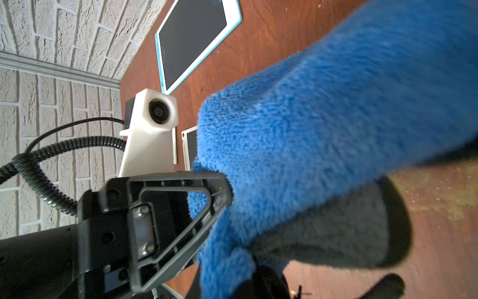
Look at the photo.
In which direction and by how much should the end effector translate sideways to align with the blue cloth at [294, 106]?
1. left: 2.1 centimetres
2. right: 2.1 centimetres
2. right: 2.1 centimetres
